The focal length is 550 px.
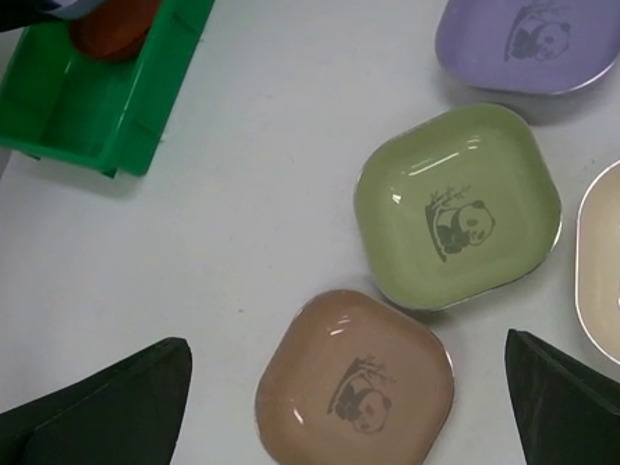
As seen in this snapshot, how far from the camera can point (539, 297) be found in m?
0.370

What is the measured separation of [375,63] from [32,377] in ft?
1.622

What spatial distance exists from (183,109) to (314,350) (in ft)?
1.071

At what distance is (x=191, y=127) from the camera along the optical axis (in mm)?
609

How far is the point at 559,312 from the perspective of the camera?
1.180 feet

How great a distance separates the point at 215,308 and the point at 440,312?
0.714 feet

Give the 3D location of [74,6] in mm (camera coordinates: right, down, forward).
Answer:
(-245, -236, 620)

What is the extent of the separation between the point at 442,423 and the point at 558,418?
0.926 feet

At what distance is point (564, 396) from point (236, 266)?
1.436ft

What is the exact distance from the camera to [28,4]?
0.585 metres

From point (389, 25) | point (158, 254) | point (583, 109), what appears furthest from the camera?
point (158, 254)

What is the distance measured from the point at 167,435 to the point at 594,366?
0.999 ft

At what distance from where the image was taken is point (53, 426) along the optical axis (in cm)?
8.8

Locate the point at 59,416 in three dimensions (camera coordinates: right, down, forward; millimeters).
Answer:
(-41, 30, 92)

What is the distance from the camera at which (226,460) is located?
462 mm

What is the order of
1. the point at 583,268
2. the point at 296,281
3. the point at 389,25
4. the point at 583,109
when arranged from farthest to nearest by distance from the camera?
the point at 389,25, the point at 296,281, the point at 583,109, the point at 583,268

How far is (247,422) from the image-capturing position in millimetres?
463

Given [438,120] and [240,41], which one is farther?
[240,41]

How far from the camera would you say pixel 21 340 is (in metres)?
0.653

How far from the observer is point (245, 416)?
465mm

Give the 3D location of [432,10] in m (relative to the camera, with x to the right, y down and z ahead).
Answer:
(0.109, -0.196, 0.492)

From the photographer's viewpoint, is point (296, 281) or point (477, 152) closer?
point (477, 152)

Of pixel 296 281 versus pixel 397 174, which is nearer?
pixel 397 174
